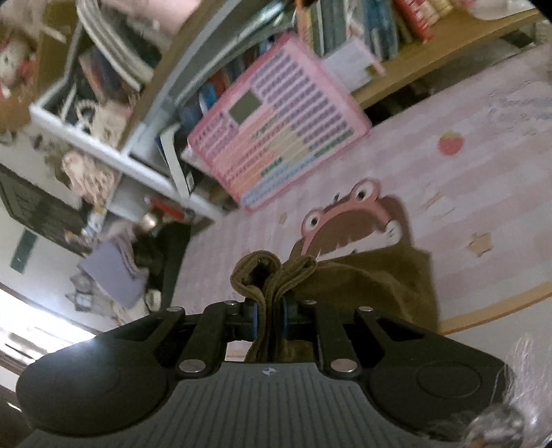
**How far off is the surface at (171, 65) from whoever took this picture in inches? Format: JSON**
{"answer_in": 15}

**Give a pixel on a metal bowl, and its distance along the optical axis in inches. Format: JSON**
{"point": null, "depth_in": null}

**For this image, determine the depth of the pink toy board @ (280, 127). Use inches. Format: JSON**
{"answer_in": 17}

